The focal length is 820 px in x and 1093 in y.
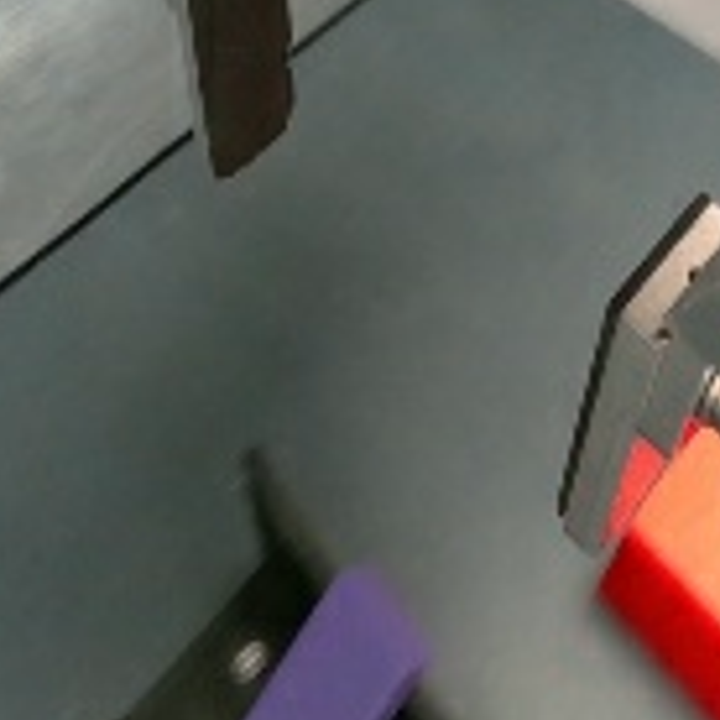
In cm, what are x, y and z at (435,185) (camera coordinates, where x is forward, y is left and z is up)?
(42.2, -3.9, 6.6)

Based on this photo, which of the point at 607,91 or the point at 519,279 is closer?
the point at 519,279

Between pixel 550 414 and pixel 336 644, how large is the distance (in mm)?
160

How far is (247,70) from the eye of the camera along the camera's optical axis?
15.9cm

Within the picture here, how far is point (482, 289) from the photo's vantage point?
0.39 metres

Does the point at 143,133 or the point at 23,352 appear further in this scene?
the point at 143,133

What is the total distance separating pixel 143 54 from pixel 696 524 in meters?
0.31

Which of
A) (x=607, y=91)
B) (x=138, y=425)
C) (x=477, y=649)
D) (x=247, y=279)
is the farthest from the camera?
(x=607, y=91)

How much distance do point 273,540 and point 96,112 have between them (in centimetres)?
20.5

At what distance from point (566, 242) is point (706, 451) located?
0.425ft

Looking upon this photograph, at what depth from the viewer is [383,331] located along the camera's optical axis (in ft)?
1.26

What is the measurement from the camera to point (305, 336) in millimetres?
383

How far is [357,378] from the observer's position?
14.70 inches

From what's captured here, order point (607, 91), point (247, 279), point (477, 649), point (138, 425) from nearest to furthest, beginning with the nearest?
point (477, 649) → point (138, 425) → point (247, 279) → point (607, 91)

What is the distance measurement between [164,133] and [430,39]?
0.15 m

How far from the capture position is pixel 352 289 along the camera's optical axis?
0.39 meters

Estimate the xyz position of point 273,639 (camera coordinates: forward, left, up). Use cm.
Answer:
(31.4, 3.4, -8.2)

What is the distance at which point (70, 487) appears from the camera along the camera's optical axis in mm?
350

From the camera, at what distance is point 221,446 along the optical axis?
0.36 metres

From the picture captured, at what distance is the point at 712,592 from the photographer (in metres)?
0.28

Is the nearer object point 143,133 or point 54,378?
point 54,378

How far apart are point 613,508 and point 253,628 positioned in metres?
0.22

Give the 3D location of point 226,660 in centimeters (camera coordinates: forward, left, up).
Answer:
(31.0, 5.2, -8.8)
